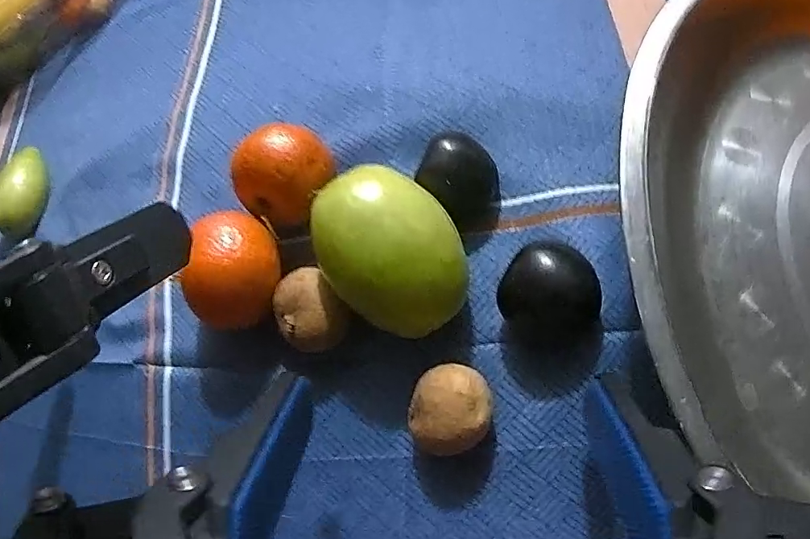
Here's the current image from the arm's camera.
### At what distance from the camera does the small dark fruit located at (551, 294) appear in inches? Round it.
5

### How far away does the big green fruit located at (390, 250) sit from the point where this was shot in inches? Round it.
5

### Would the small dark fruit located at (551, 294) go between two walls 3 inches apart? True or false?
True.

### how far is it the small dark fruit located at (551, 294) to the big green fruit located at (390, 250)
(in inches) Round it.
2

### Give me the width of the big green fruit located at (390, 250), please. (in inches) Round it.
2

